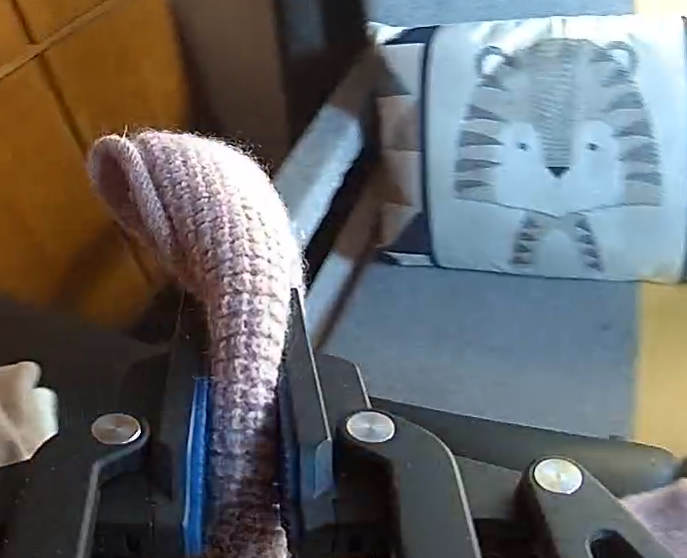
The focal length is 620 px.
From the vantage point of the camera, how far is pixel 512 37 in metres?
0.632

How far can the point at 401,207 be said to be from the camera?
0.707 metres

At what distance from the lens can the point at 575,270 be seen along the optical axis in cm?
69.0

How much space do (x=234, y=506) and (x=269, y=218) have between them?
0.049 m

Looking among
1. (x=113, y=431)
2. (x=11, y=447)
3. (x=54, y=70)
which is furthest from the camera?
(x=54, y=70)

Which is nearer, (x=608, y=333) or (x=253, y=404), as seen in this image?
(x=253, y=404)

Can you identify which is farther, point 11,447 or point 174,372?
point 11,447

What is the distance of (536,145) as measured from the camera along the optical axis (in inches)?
25.18

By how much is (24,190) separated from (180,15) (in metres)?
0.531

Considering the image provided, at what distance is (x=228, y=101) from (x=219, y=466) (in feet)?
4.163

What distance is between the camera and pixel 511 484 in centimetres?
7.9

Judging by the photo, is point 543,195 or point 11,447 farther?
point 543,195

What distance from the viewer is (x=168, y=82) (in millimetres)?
1161

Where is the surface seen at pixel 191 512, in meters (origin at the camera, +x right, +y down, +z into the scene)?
(-0.018, 0.031, 0.073)

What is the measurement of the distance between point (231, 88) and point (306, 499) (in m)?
1.265

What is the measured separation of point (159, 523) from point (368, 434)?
0.029m

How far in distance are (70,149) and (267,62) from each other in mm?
450

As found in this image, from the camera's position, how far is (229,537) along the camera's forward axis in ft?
0.291

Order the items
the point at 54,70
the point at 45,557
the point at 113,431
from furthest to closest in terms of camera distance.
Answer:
1. the point at 54,70
2. the point at 113,431
3. the point at 45,557

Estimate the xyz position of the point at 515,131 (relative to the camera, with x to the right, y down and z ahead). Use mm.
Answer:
(190, -152, 639)

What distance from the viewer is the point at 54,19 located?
86.7 centimetres

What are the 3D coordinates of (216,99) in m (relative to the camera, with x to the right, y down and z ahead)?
(-0.273, -0.387, 1.272)

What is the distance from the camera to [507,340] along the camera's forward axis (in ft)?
2.158
